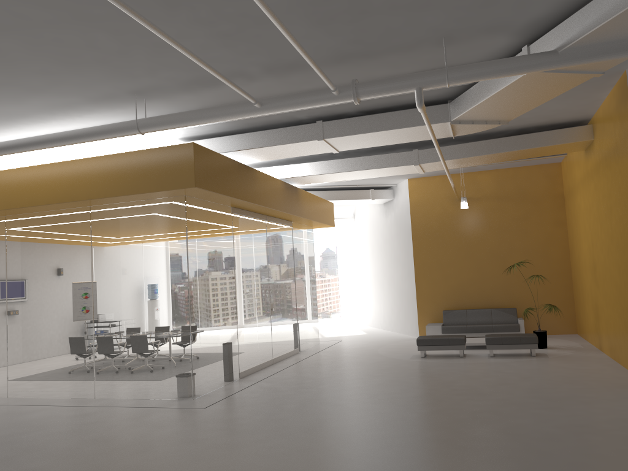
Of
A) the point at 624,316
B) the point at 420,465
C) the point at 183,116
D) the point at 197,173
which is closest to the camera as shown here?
the point at 420,465

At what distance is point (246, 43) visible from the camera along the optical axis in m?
6.18

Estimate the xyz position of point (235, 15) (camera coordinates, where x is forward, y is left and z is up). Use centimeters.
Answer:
(550, 80, 223)

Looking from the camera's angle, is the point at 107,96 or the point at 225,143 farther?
the point at 225,143

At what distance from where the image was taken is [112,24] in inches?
218

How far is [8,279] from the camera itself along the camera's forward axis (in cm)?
989

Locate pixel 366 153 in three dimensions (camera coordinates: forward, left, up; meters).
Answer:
(12.04, -1.16, 1.81)

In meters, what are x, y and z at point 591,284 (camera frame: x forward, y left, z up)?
(11.57, -5.90, -1.04)

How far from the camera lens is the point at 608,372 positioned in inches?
351

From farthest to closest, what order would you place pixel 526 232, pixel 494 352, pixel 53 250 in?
pixel 526 232, pixel 494 352, pixel 53 250

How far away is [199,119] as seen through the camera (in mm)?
7259

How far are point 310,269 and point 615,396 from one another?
8.79m

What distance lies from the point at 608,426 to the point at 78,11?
23.0 feet

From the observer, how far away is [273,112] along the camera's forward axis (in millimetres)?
7008

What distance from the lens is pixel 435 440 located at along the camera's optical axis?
19.1 feet

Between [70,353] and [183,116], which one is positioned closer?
[183,116]

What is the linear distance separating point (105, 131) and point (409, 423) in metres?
5.66

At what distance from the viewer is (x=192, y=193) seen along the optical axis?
877 cm

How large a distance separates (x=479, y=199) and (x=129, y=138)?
945 centimetres

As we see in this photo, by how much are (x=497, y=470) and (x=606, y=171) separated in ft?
21.4

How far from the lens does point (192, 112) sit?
7.28 m

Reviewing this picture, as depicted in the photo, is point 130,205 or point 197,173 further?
point 130,205

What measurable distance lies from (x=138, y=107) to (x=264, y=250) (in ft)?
15.4
